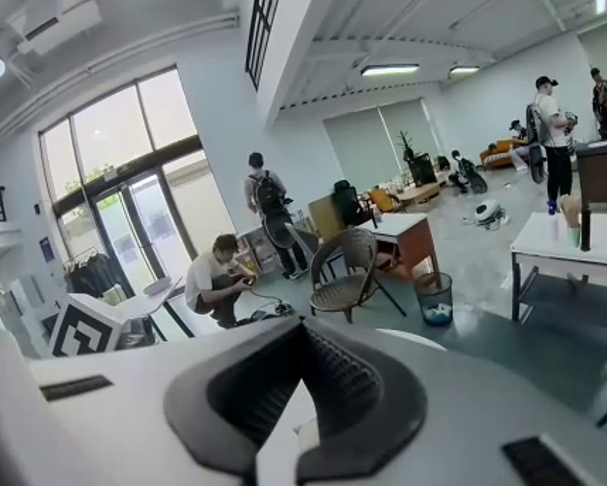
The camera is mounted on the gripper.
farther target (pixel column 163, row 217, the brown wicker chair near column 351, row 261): pixel column 163, row 217
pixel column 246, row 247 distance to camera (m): 3.48
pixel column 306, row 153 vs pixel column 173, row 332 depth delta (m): 1.25
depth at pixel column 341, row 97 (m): 4.03
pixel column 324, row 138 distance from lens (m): 4.07
